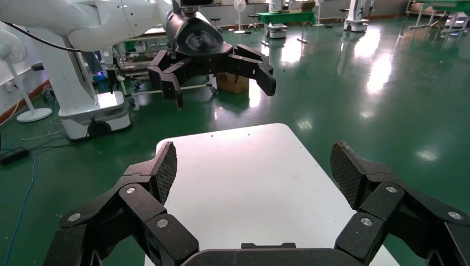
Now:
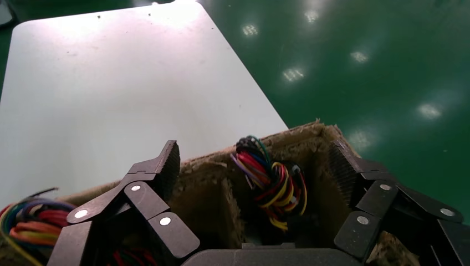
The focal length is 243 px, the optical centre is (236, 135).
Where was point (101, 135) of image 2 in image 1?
[222, 237]
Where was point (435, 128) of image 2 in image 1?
out of view
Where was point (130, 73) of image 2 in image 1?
[239, 184]
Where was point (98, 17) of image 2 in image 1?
[212, 136]
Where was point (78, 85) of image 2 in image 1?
[201, 191]
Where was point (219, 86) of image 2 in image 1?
[314, 200]
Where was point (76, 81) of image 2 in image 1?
[199, 188]
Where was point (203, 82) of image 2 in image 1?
[299, 196]
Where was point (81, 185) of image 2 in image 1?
out of view
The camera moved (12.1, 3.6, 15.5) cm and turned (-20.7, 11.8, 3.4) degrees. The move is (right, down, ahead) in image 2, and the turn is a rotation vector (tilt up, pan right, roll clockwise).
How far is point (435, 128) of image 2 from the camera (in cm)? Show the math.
Same point in image 1: out of view, so can't triangulate
Depth ≈ 58.6 cm
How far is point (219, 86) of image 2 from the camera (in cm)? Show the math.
Same point in image 1: (314, 200)
Lens distortion: small
Corrected for the turn = (314, 200) rotated by (20.7, -11.8, -3.4) degrees = (261, 107)
Disparity in x = 261 - 219 = 42 px
Pixels from centre = 261 - 236 = 25 px
Depth = (focal length × move right - pixels from centre × move ahead) / disparity = (243 × 12.1 - 25 × 15.5) / 42 = (2940.3 - 387.5) / 42 = 2552.8 / 42 = 60.8 cm
